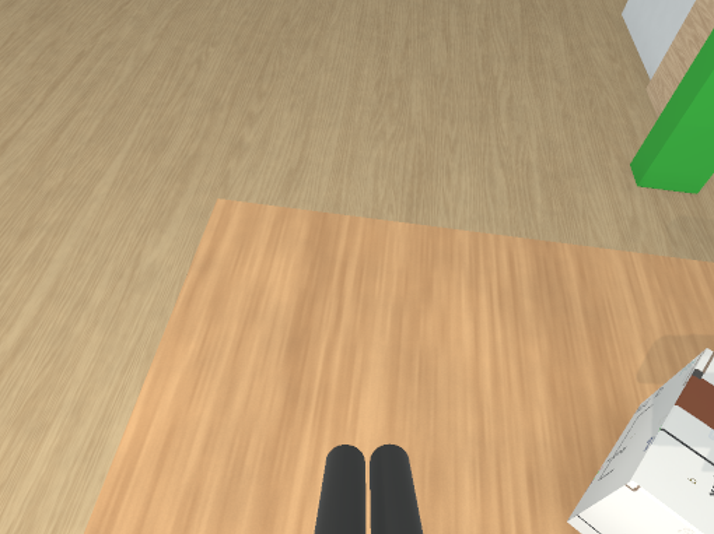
1. I need to line up with the box near (689, 474). How far sideways?
A) left by 116 mm B) right by 116 mm
B
2. I need to line up with pixel (475, 448). How far sideways?
A) right by 52 mm B) left by 52 mm
A
3. how much further does the gripper need to advance to be level with the box near (689, 474)
A) 30 mm B) 52 mm
B
4. how far do I still have to push forward to be even with pixel (475, 448)
A) 73 mm B) 109 mm C) 243 mm D) 163 mm
B
